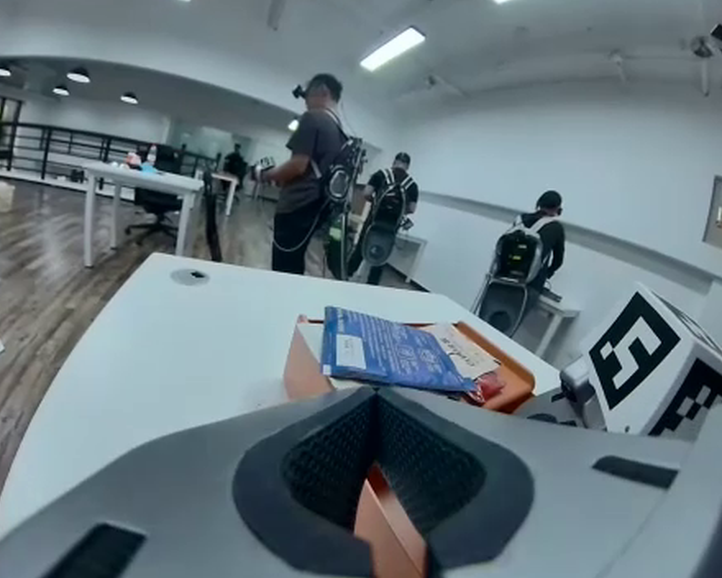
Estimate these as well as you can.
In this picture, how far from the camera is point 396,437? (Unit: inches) Somewhere near 3.6 inches.
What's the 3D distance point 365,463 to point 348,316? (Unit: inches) 5.6 inches or so.
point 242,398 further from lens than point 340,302 no
